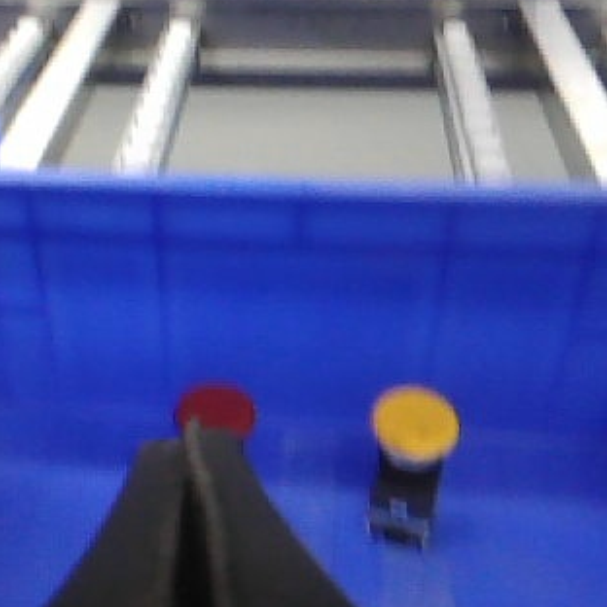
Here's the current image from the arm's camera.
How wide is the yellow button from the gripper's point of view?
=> ~3.7 centimeters
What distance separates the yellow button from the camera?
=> ~43.6 centimeters
